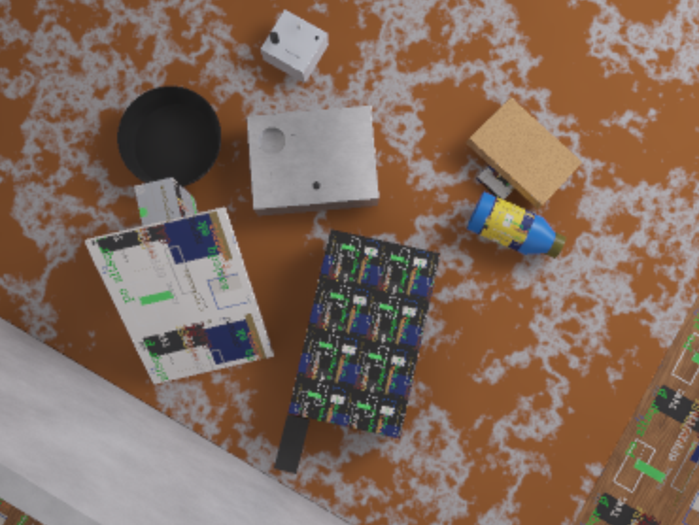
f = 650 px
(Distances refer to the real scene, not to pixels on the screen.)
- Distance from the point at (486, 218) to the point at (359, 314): 194 mm
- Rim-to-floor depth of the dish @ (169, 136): 32 mm
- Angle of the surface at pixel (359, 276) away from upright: 90 deg
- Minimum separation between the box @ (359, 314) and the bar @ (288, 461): 8 mm
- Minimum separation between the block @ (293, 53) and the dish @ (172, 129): 95 mm
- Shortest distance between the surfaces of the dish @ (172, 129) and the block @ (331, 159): 34 mm
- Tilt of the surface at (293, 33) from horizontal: 2 deg
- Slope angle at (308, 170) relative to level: 0 deg
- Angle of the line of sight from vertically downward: 8 deg
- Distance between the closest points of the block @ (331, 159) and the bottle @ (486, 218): 116 mm
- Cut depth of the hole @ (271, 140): 12 mm
